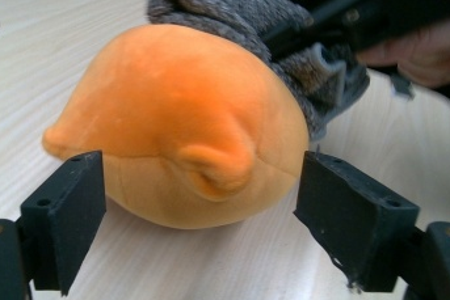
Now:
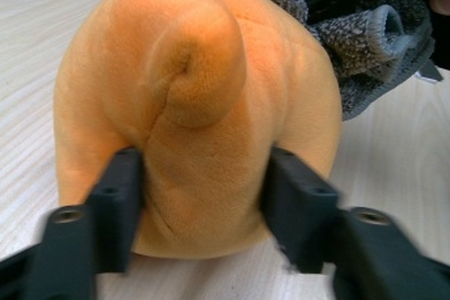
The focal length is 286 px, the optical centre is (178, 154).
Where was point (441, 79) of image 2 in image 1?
[411, 97]
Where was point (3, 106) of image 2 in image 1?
[29, 107]
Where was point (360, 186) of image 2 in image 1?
hidden
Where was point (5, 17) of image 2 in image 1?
[27, 25]
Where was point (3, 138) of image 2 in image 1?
[31, 135]
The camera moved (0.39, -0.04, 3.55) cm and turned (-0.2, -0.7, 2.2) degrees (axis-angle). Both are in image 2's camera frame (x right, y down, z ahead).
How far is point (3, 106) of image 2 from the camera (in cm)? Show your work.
In image 1: (29, 107)
Lens distortion: small
Corrected for the turn = (29, 107) rotated by (0.2, 0.7, -2.2) degrees = (32, 112)
Disparity in x = 32 - 3 = 29 px
Pixels from centre = 32 - 178 = -146 px
Depth = (focal length × move right - pixels from centre × move ahead) / disparity = (286 × 0.39 - (-146) × 3.55) / 29 = (111.54 - (-518.3)) / 29 = 629.84 / 29 = 21.7 cm
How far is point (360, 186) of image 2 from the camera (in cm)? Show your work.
In image 1: hidden, so can't triangulate
Depth by eye ≈ 19.1 cm
